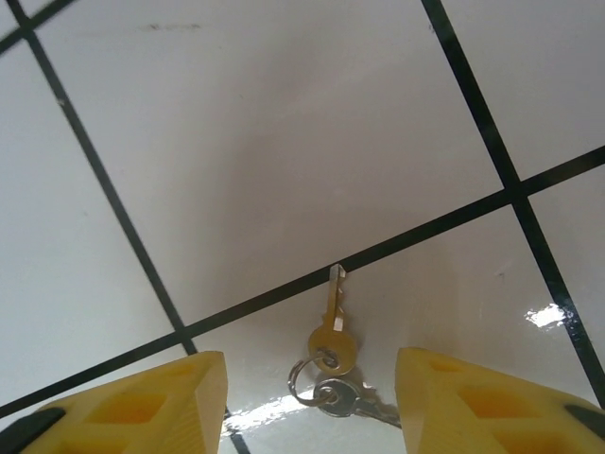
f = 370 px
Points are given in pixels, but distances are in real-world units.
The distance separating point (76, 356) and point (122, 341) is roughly 2 centimetres.
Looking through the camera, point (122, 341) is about 12 centimetres away.
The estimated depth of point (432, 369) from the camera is 8 centimetres.
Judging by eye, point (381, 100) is 9 centimetres from the camera.
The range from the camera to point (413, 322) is 10 centimetres.
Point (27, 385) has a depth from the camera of 13 centimetres.
